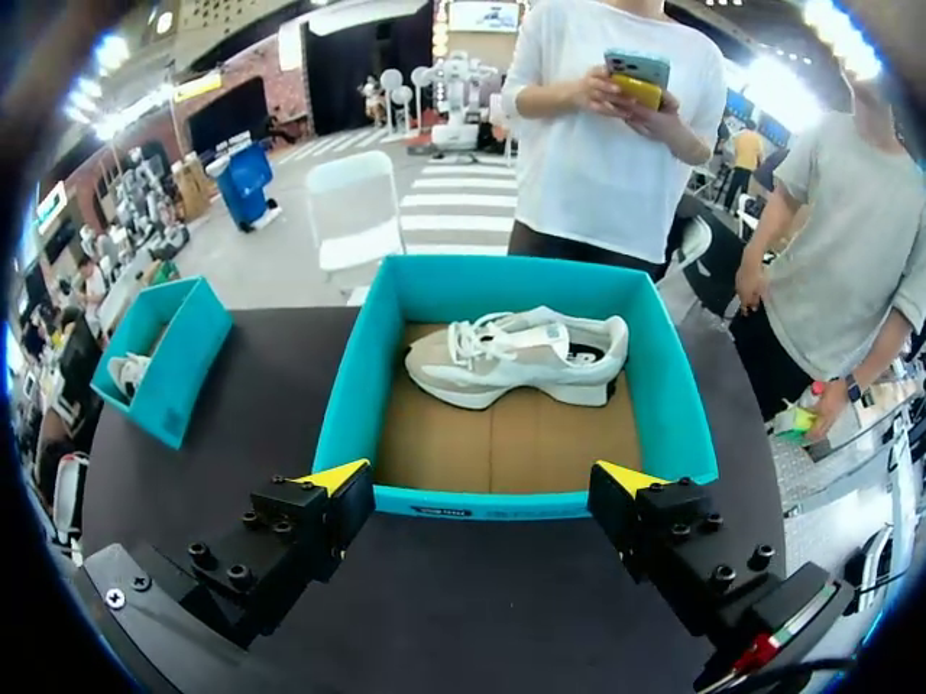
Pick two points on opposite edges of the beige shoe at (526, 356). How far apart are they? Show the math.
Actual size ≈ 27.4 cm
Endpoints: (405, 360), (626, 354)
Size in pixels = √((626 - 405)² + (360 - 354)²) = 221 px
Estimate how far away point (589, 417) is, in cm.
39.8
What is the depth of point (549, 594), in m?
0.265
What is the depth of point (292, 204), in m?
2.578
